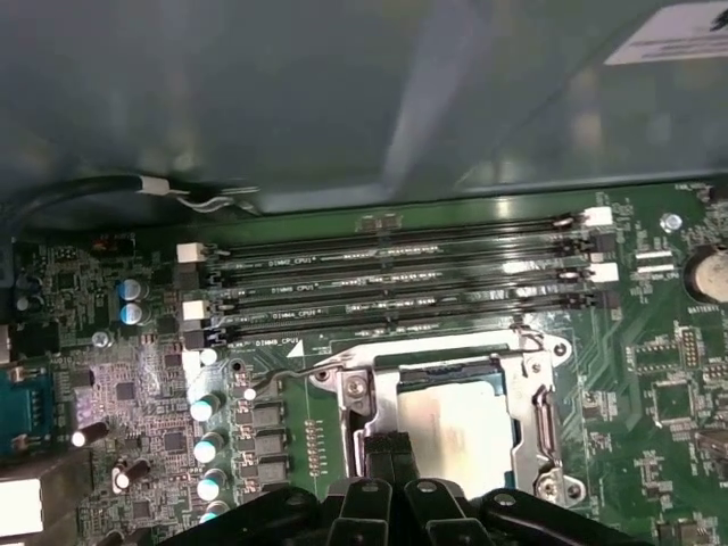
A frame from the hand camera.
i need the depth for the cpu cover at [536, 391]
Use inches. It's about 6.8 inches away.
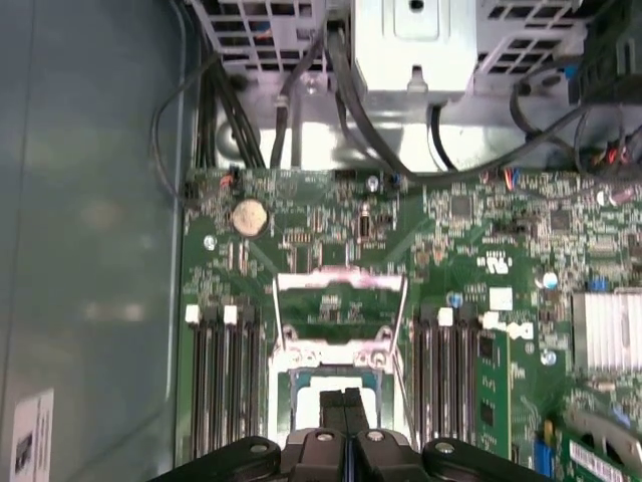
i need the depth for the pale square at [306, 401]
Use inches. It's about 8.6 inches away.
